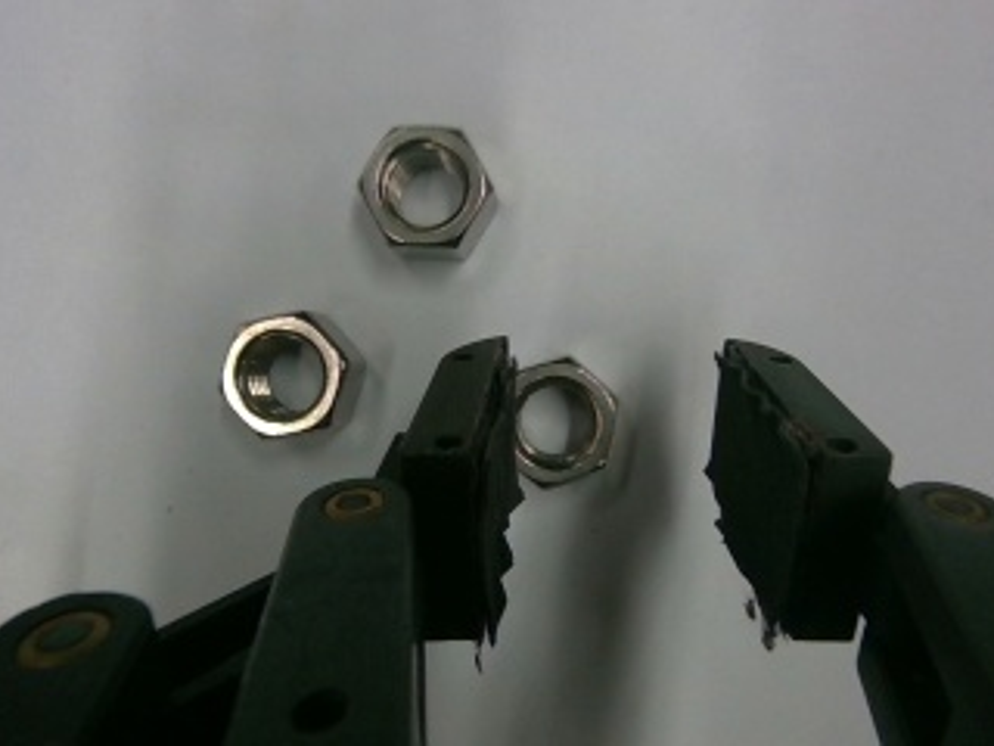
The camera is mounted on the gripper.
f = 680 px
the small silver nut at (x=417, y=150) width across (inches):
1
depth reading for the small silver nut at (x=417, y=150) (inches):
5
